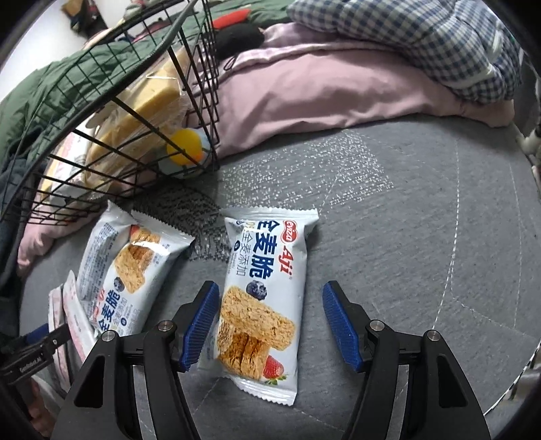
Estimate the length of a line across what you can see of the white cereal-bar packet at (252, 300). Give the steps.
Physical size ≈ 4.7 cm
Endpoints: (222, 297), (302, 307)
Size in pixels = √((302 − 222)² + (307 − 297)²) = 81 px
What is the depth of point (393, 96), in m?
0.168
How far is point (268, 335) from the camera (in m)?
0.105
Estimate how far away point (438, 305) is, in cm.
10.7
